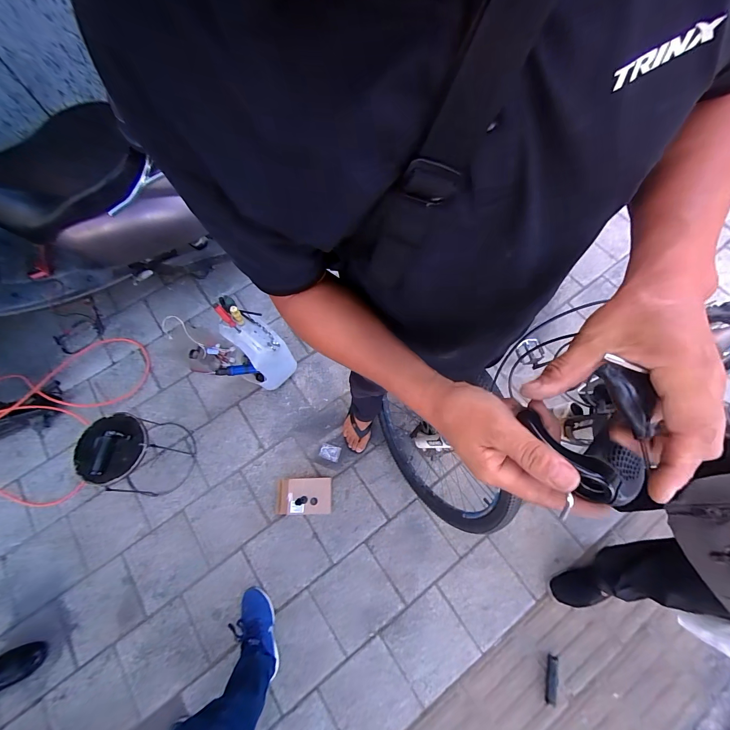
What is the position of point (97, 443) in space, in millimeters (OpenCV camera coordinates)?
(-825, 242, 1003)

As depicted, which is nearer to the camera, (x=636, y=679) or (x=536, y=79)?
(x=536, y=79)

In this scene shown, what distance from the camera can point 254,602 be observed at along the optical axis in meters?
1.091

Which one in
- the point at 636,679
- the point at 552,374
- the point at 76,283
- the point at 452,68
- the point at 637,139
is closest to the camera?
the point at 452,68

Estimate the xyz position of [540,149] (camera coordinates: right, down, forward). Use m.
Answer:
(0.105, -0.129, 0.195)

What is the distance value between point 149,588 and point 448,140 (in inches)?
59.50

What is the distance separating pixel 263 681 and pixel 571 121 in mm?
1325

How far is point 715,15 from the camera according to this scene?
0.164 m

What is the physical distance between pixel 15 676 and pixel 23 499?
1.705 ft

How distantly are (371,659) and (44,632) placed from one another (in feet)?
3.472

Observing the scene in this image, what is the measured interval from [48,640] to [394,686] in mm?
1113

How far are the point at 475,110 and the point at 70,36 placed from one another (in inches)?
74.30

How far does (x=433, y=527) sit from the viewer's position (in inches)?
46.94

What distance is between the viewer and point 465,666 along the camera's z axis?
104.5cm

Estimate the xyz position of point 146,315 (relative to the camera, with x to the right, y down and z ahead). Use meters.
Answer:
(-0.991, -0.225, 1.478)

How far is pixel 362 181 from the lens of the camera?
203 millimetres

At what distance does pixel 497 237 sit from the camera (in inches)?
9.96

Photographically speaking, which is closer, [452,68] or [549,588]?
[452,68]

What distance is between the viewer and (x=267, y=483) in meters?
1.256

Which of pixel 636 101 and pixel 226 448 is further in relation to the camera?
pixel 226 448

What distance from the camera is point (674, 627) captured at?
107.4 cm

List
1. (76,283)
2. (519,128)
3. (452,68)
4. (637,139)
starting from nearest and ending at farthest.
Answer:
(452,68)
(519,128)
(637,139)
(76,283)

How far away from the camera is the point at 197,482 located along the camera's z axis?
124.3cm
